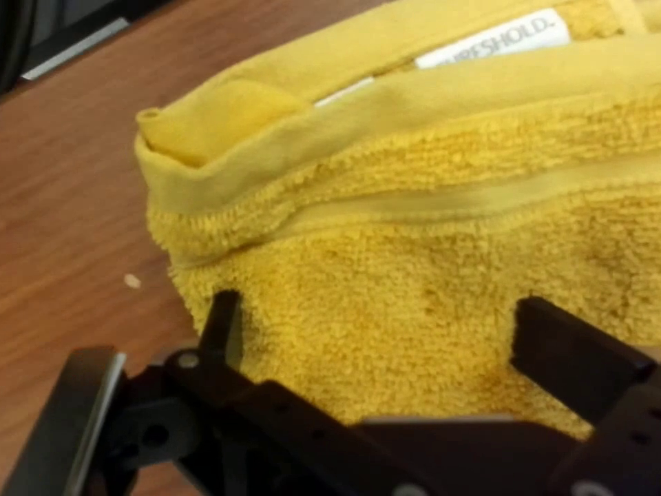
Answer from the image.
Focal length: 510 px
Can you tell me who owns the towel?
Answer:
No, I can't tell who owns the towel from this photo.
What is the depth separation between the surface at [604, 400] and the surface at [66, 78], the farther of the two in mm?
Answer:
68 millimeters
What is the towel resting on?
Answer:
The towel is resting on a brown wooden surface.
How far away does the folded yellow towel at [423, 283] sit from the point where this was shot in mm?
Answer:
159 millimeters
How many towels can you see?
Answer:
I can see one towel.
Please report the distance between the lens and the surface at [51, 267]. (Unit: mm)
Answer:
170 millimeters
